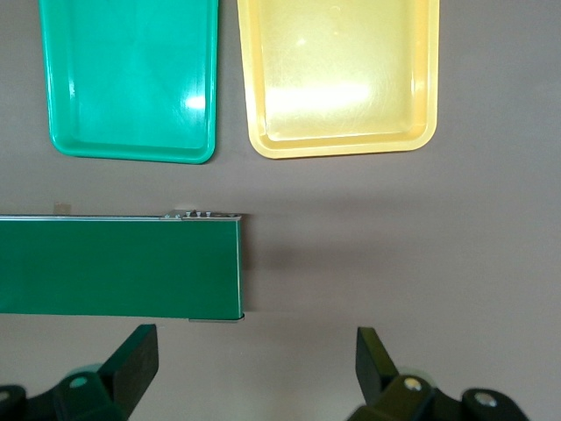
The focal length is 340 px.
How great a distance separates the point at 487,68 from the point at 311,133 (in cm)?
26.3

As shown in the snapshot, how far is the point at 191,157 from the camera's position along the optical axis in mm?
503

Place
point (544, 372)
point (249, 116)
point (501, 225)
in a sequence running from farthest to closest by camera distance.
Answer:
point (544, 372) → point (501, 225) → point (249, 116)

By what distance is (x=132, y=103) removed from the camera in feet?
1.684

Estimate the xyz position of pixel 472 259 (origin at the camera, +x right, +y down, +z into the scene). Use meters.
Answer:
(0.300, 0.074, 0.531)

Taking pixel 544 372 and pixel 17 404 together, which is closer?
pixel 17 404

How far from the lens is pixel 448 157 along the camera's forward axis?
503 millimetres

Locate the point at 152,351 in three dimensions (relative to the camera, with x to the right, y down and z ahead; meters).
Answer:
(-0.057, 0.061, 0.147)

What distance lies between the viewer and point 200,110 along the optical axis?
1.671 feet

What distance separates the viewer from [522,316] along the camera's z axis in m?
0.545

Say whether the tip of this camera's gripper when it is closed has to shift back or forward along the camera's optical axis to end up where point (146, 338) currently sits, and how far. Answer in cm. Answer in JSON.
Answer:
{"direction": "back", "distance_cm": 2.6}

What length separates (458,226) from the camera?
1.714ft

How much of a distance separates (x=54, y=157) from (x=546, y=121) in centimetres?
74.8

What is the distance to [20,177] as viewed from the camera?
54.8 cm

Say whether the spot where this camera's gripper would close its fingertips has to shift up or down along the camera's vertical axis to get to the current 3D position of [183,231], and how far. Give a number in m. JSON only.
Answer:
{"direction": "up", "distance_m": 0.031}

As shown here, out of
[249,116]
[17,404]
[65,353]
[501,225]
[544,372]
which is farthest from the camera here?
[65,353]

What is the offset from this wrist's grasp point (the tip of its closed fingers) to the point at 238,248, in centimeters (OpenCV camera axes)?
(-5.2, -0.7, 32.1)

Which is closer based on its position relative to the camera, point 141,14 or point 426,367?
point 141,14

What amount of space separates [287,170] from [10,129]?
17.51 inches

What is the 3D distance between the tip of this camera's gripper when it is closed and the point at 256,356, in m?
0.469

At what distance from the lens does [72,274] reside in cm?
50.0

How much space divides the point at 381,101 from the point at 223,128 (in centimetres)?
23.7

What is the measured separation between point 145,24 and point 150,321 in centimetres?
47.5

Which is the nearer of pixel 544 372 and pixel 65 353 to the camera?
pixel 544 372

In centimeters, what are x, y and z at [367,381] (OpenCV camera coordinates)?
(3.3, 6.5, 12.9)

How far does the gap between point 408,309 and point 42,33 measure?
691 millimetres

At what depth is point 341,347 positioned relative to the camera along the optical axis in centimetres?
57.7
